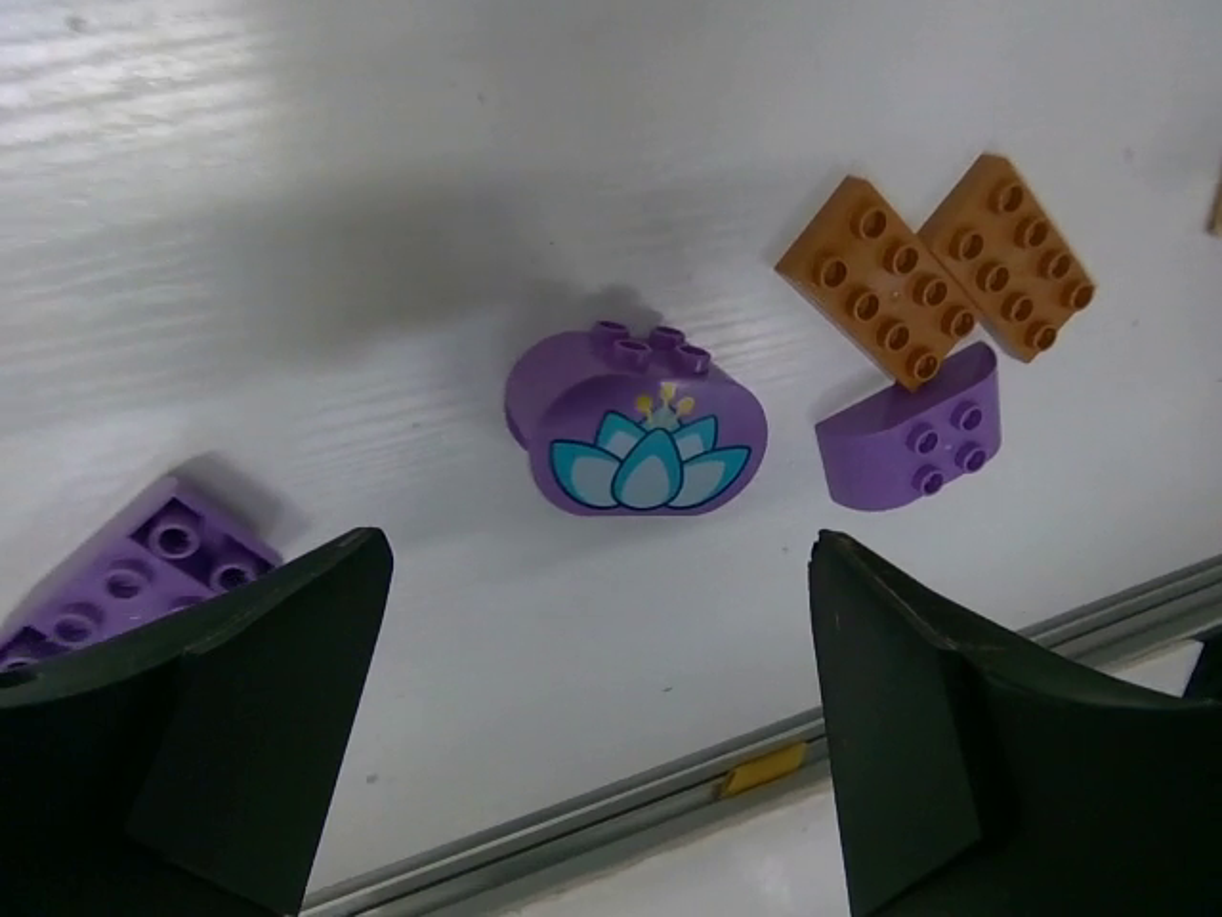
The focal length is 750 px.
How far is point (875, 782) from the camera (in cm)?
10.2
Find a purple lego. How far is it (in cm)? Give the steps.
Location: (902, 444)
Edge pixels: (827, 483), (998, 397)
Size in pixels = sqrt((998 - 827)^2 + (483 - 397)^2) = 191 px
Physical size ≈ 5.9 cm
Depth = focal length * physical size / size in pixels = 750 * 5.9 / 191 = 23.2 cm
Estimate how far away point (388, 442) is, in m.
0.19
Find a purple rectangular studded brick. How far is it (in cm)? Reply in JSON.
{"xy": [172, 553], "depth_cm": 16.7}
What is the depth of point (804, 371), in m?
0.23
